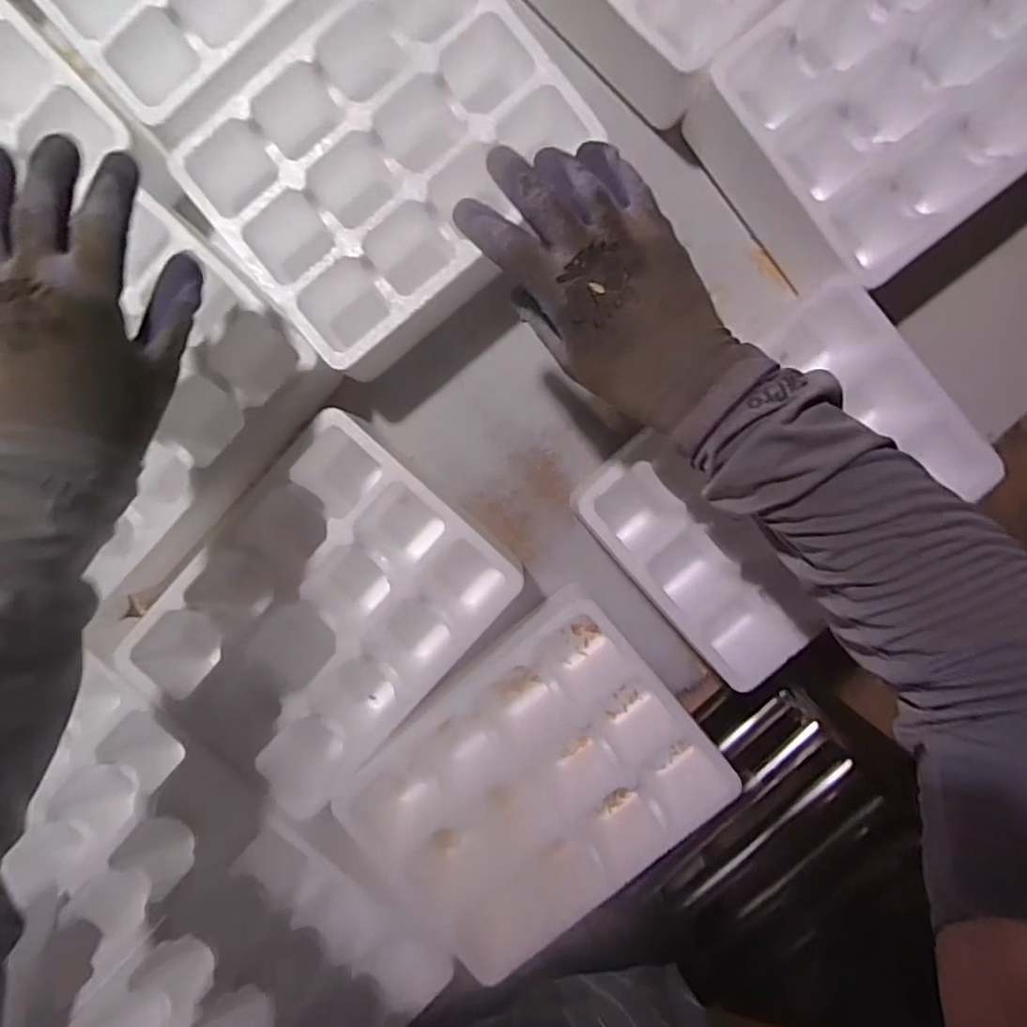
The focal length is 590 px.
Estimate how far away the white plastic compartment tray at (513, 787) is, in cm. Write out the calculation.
Edge pixels: (403, 900), (662, 682)
Physical size ≈ 26.0 cm
Size in pixels = √((662 - 403)² + (900 - 682)²) = 339 px
Depth = focal length × physical size / size in pixels = 590 × 26.0 / 339 = 45.3 cm
